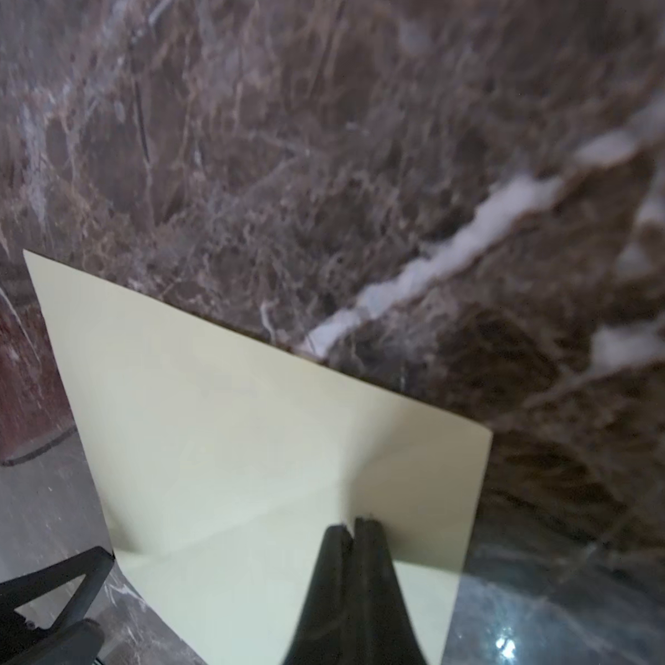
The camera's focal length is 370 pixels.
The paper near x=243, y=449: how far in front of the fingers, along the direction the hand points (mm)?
25 mm

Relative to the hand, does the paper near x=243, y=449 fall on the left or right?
left

